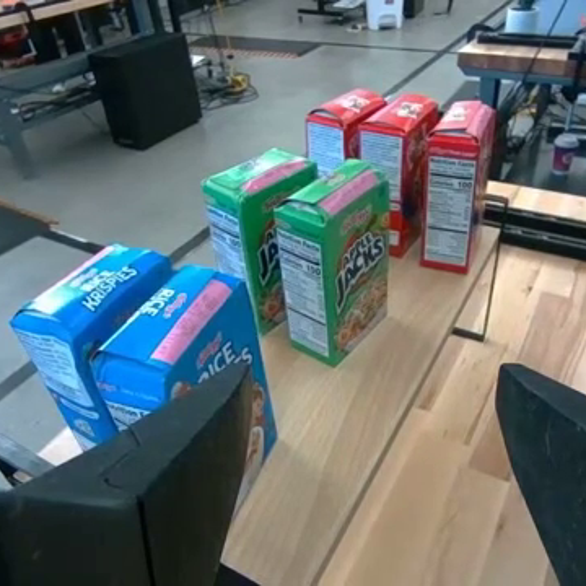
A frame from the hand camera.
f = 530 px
Query: Turning the picture 90 degrees anticlockwise into portrait, which half would hold the blue cereal box seen at x=78, y=311, the bottom or top?
Result: bottom
Query: Assuming grippers parked at each side edge of the image and the closer one picks things up, will the left gripper pick up the blue cereal box seen at x=78, y=311?
Result: yes
Query: If this image were split down the middle into two tiles, which tile would hold the red cereal box seen at x=463, y=135, right or left?
Result: right
Query: If the image centre were the origin and the x-axis pointed left, would the red cereal box seen at x=463, y=135's x value be negative or positive?
Result: negative
